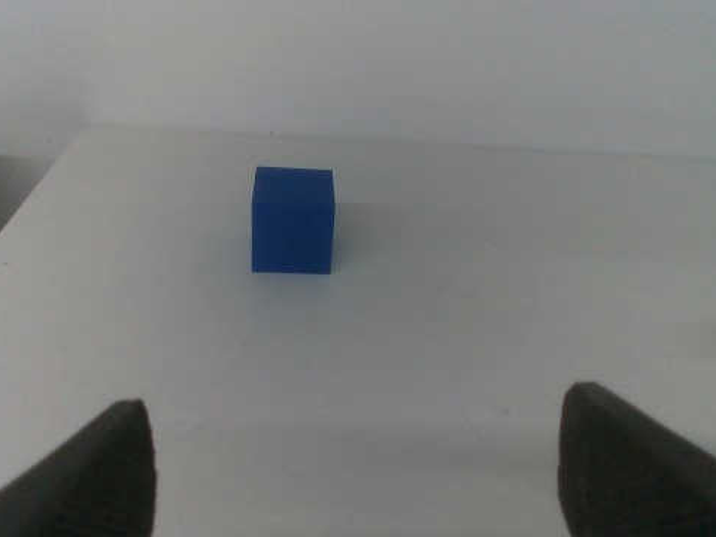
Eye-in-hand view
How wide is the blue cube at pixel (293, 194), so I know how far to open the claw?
4.9 cm
